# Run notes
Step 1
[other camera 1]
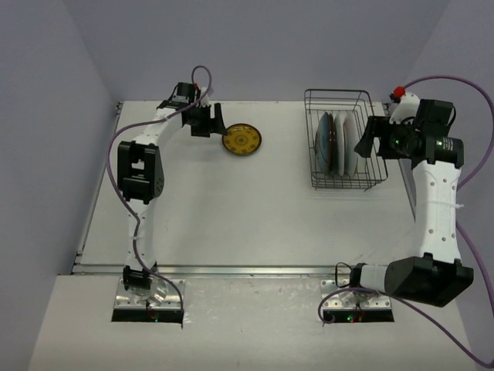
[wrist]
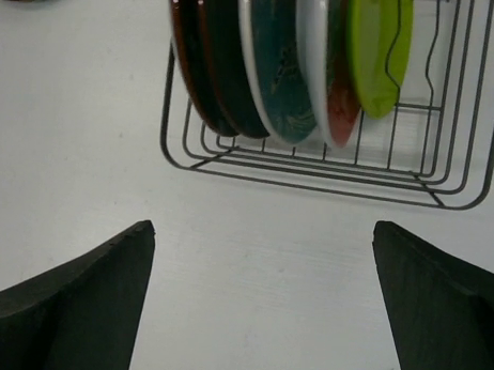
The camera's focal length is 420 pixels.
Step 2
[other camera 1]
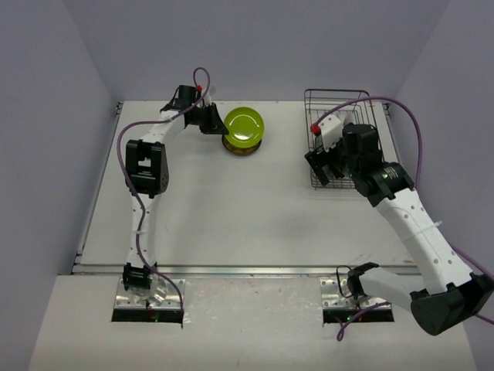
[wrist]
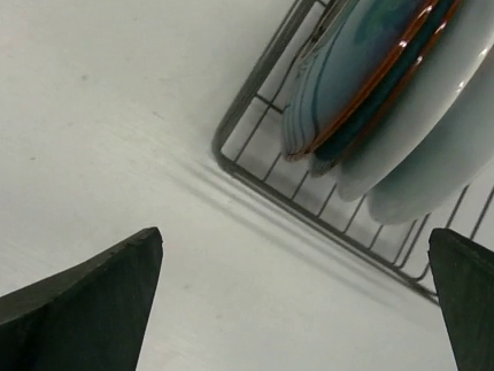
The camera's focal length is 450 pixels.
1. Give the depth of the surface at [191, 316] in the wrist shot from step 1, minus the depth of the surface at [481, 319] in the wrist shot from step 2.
355 millimetres.
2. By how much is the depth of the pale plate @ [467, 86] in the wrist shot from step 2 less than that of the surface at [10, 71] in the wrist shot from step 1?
263 millimetres.
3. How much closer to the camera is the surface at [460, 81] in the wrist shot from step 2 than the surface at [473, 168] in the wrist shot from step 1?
170 millimetres.
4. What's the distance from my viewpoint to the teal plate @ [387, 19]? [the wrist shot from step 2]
221 millimetres.
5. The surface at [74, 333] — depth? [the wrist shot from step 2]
98 millimetres.
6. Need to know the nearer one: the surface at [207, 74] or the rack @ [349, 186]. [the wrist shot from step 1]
The surface at [207, 74].
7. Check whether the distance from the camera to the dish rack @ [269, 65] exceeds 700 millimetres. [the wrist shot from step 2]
No.
